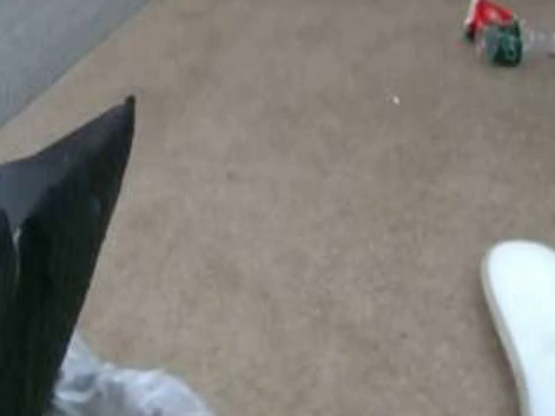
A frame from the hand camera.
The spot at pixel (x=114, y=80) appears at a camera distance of 1.14 m.
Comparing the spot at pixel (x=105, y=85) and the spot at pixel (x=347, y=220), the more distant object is the spot at pixel (x=105, y=85).
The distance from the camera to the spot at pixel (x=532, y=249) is 0.64 m.
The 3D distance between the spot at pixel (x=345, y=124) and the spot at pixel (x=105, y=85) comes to 0.50 m.
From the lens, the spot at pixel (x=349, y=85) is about 1.03 m away.
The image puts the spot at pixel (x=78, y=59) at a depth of 1.25 m.
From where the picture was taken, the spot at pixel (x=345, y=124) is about 0.94 m away.
